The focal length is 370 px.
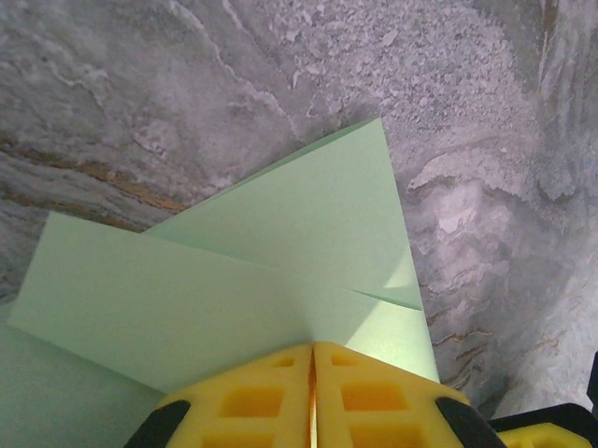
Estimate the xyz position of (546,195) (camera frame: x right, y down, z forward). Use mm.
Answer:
(105, -13, 158)

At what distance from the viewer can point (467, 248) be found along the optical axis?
5.07 inches

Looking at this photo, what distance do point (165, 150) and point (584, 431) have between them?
157mm

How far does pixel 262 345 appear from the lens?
82 millimetres

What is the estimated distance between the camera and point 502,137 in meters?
0.130

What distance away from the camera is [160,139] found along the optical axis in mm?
65

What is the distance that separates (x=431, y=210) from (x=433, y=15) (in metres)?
0.055

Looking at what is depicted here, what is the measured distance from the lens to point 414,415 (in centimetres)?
5.8

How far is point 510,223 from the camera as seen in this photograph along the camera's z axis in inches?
5.66

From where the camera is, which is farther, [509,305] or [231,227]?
[509,305]

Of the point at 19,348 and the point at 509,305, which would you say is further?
the point at 509,305

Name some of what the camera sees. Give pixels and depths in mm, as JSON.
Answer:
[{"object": "paper", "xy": [280, 243], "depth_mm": 81}]

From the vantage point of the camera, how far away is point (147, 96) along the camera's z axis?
6.3 cm

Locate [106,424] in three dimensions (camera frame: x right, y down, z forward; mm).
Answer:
(-36, 36, 66)

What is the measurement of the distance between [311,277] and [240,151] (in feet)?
0.111

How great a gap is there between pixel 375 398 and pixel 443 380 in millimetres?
76

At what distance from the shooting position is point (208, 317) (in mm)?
73
